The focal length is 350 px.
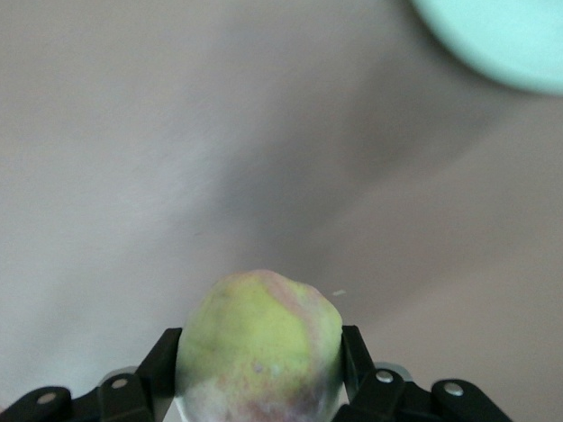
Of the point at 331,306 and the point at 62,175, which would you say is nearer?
the point at 331,306

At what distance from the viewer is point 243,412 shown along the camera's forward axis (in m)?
0.111

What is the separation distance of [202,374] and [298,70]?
18.4cm

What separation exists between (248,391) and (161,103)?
0.211 metres

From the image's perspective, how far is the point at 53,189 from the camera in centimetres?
32.0

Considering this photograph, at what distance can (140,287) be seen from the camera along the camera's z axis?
0.373 meters

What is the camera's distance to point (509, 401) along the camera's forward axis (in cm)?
36.2

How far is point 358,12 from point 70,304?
43.1 cm

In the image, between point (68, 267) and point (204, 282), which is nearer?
point (204, 282)

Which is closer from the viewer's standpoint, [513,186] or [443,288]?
[513,186]

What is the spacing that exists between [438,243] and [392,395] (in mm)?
199

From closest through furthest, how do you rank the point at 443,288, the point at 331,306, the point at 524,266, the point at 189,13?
the point at 331,306 < the point at 189,13 < the point at 524,266 < the point at 443,288

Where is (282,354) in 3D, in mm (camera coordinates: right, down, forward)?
(0, 49, 117)

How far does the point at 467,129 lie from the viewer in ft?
0.731

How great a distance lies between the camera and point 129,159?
28.6 centimetres

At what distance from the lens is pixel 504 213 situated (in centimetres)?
25.0

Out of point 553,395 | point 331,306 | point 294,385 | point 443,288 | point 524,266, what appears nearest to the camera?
point 294,385

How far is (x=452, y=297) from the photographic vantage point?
0.301 m

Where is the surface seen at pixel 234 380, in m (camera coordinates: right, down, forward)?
(-0.015, 0.056, 0.114)

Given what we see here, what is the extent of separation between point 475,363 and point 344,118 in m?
0.283

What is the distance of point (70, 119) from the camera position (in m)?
0.275

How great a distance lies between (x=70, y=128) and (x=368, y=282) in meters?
0.281

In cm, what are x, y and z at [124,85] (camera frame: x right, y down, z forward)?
(-11.3, -9.1, 25.1)
